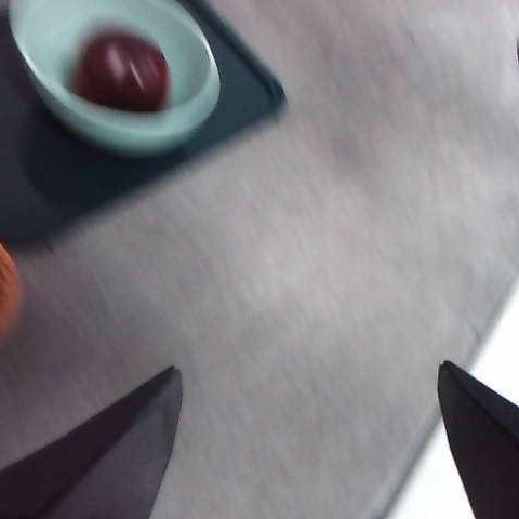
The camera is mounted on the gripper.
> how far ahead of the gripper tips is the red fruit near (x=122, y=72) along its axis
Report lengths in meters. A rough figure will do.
Approx. 0.23 m
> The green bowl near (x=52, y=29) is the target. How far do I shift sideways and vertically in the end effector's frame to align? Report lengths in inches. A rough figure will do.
Left by 7 in; up by 4 in
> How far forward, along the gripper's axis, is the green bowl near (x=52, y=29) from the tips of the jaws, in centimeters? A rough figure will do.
Approx. 26 cm
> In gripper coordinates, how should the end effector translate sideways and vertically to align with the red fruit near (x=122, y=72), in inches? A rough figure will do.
Left by 5 in; up by 3 in
